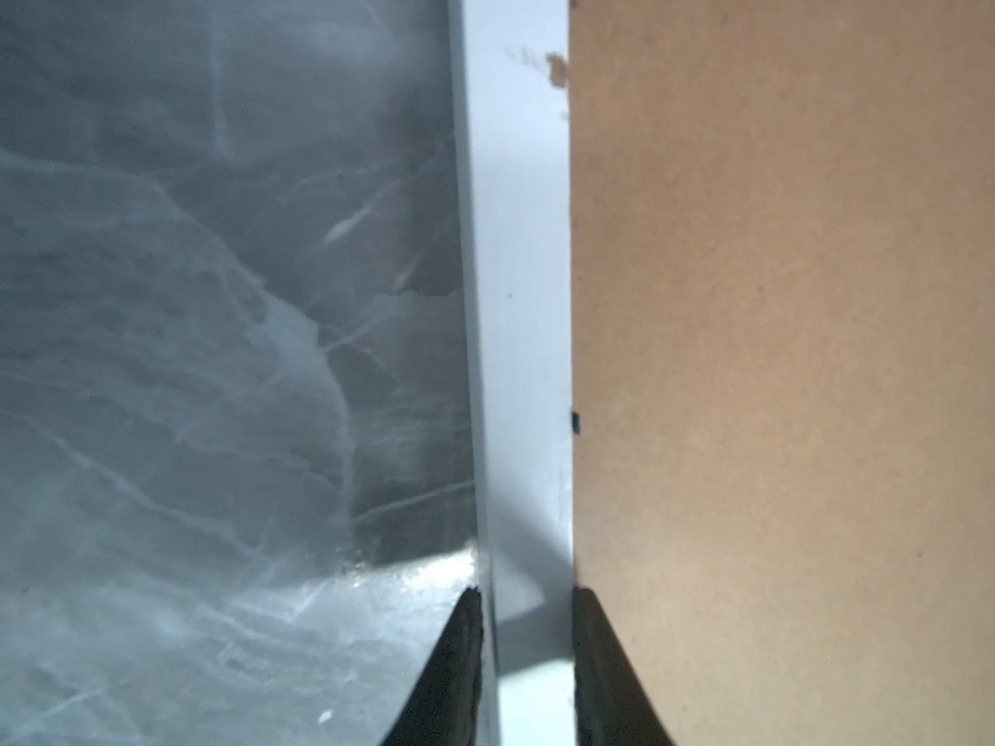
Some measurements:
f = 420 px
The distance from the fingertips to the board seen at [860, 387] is 10.1cm.
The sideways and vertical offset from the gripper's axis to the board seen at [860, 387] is 8.8cm to the right and 3.7cm up.
